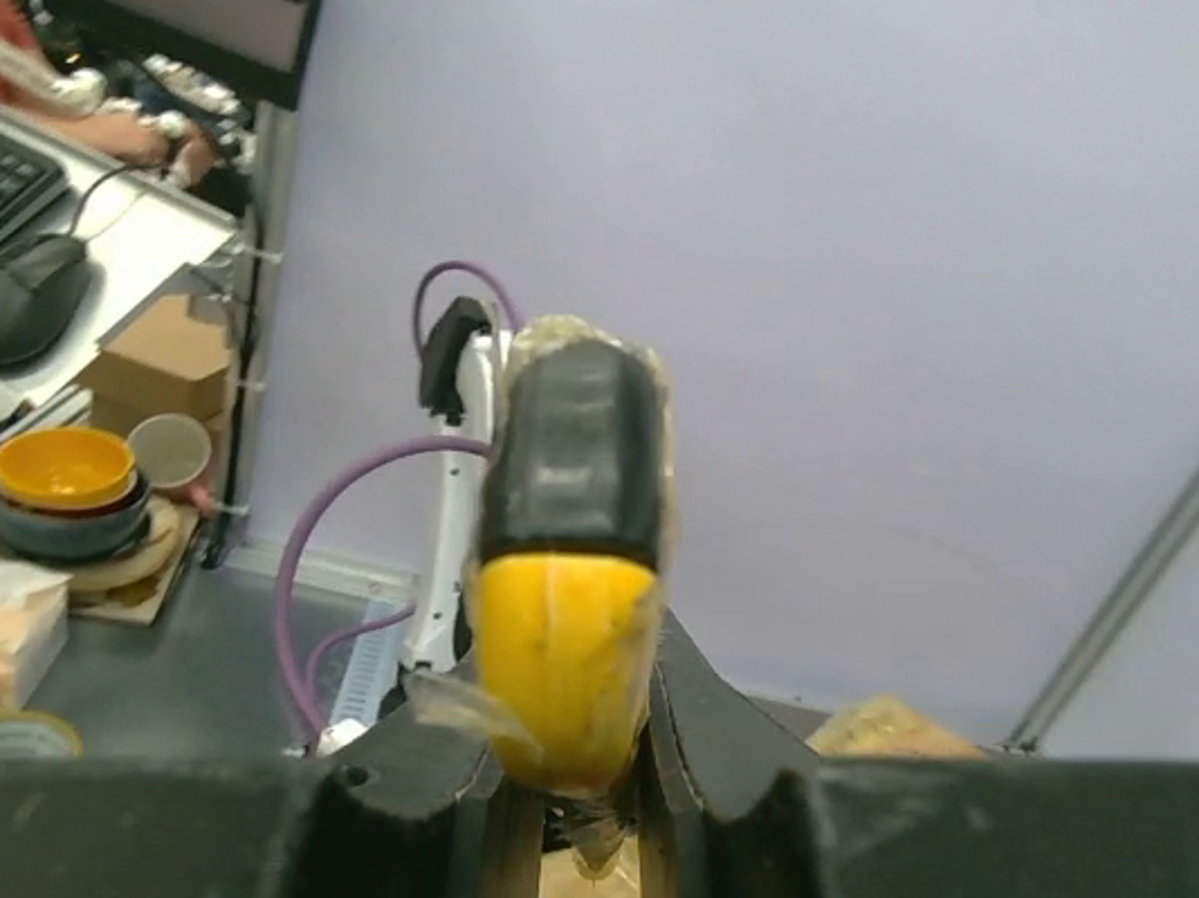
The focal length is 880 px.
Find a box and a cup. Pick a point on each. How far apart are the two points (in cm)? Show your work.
Box: at (167, 367), depth ≈ 97.0 cm
Cup: at (171, 445), depth ≈ 91.6 cm
Gap across the image ≈ 9.7 cm
Depth gap = 97.0 - 91.6 = 5.4 cm
Total distance = √(gap across the image² + depth gap²) = √(9.7² + 5.4²) = 11.1 cm
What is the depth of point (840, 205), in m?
0.808
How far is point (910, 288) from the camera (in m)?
0.855
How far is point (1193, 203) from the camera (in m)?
0.819
